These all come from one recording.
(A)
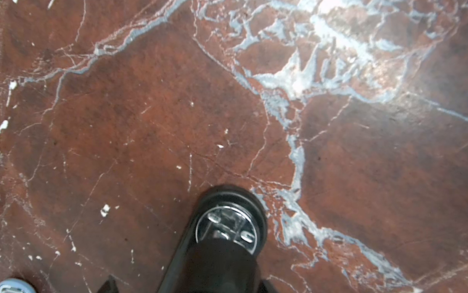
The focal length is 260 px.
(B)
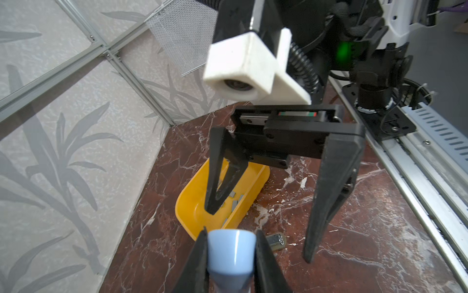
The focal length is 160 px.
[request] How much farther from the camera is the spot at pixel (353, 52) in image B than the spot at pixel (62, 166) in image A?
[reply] 54 millimeters.
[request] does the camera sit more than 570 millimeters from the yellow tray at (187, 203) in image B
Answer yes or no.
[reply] No.
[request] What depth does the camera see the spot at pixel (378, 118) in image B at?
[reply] 369 millimeters.
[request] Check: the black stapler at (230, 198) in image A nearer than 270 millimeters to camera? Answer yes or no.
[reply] Yes.
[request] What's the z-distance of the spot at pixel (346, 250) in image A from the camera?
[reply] 133 millimeters.
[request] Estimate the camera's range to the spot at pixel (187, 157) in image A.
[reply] 126 millimeters.
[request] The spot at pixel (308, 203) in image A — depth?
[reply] 129 millimeters.
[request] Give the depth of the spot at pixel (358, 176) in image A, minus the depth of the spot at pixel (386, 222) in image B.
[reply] -147 millimeters.
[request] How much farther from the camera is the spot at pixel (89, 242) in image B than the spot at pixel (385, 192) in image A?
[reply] 343 millimeters.
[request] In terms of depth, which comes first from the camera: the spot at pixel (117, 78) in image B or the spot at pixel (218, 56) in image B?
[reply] The spot at pixel (218, 56) in image B.
